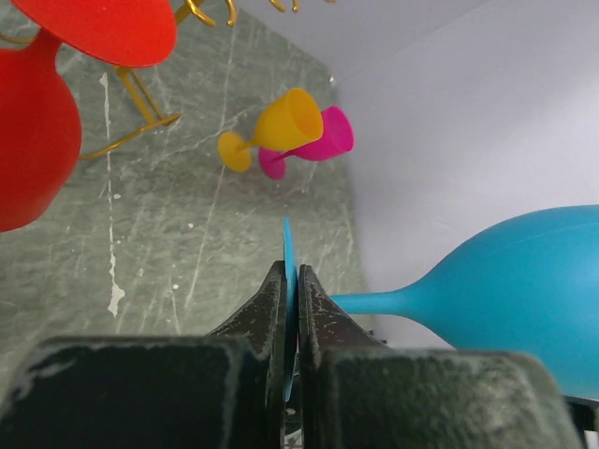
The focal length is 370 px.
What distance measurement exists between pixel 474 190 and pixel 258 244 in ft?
1.587

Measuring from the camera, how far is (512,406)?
0.034 metres

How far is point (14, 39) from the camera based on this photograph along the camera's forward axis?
16.35 inches

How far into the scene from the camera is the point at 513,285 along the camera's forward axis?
145mm

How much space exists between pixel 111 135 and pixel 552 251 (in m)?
0.502

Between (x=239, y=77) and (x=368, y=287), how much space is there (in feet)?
1.902

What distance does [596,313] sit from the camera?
0.135m

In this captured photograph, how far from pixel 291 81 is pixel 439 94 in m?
0.346

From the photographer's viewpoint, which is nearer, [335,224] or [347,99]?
[335,224]

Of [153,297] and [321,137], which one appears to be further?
[321,137]

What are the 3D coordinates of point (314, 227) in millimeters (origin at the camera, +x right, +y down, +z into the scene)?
(33, 2, 783)

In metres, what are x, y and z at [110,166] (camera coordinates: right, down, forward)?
(-0.243, -0.079, 0.471)

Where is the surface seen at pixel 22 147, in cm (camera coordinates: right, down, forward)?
(-13.4, -3.9, 17.7)

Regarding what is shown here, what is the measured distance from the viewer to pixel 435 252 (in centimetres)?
83.3

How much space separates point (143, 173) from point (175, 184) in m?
0.050

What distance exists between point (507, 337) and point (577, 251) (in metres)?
0.043

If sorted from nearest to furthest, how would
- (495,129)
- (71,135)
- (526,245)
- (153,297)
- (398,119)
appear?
(526,245) < (71,135) < (153,297) < (495,129) < (398,119)

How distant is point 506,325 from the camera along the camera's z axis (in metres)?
0.145

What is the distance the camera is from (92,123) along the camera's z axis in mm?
464

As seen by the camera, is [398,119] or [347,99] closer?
[398,119]

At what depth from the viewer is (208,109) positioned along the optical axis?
625 millimetres

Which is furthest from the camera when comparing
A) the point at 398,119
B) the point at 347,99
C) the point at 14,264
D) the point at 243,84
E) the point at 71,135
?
the point at 347,99

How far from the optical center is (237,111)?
2.232ft
